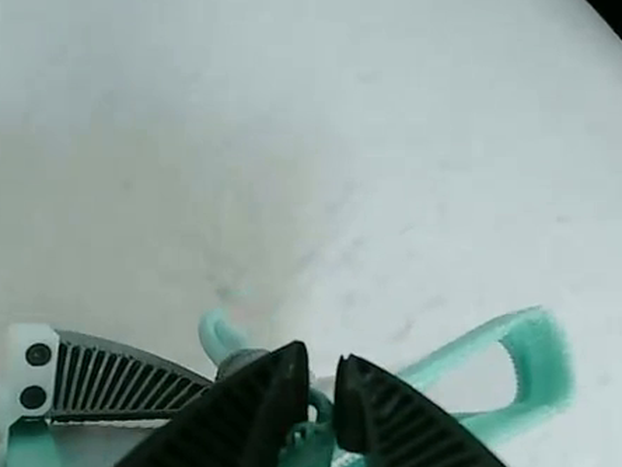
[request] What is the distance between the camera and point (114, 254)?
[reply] 13 inches
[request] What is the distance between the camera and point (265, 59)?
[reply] 14 inches
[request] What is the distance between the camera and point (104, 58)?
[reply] 14 inches
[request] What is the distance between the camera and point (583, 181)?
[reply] 15 inches
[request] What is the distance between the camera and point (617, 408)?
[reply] 14 inches
